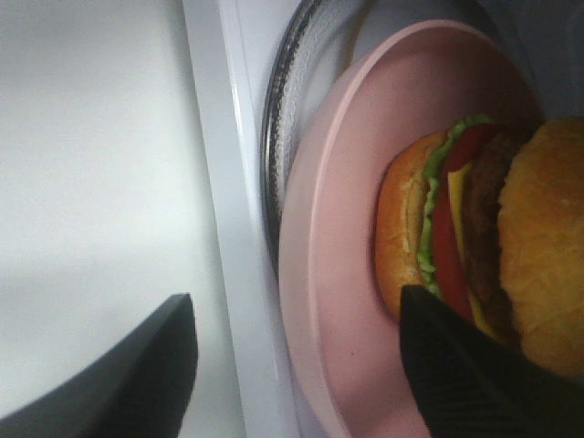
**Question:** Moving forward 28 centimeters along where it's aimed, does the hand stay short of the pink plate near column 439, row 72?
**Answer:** No

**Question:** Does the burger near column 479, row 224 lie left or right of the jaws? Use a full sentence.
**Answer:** For alignment with the burger near column 479, row 224, the direction of travel is right.

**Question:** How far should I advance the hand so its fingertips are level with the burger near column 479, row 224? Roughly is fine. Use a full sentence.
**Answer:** The approach-axis offset between the TCP and the burger near column 479, row 224 is 2 inches.

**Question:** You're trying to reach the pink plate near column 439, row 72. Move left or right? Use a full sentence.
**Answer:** To bring the tool in line with the pink plate near column 439, row 72, nudge it right.

